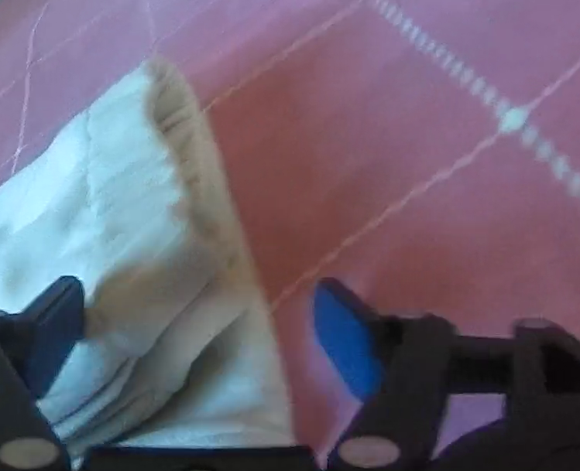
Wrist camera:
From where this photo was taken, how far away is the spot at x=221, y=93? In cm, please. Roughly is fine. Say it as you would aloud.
Thirty centimetres
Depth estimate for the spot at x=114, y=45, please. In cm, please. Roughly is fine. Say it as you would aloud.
Forty-seven centimetres
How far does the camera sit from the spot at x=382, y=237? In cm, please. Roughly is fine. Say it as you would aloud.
Eighteen centimetres
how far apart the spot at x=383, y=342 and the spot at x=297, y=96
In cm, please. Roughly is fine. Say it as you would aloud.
Eighteen centimetres
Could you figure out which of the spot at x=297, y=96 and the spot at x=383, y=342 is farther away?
The spot at x=297, y=96
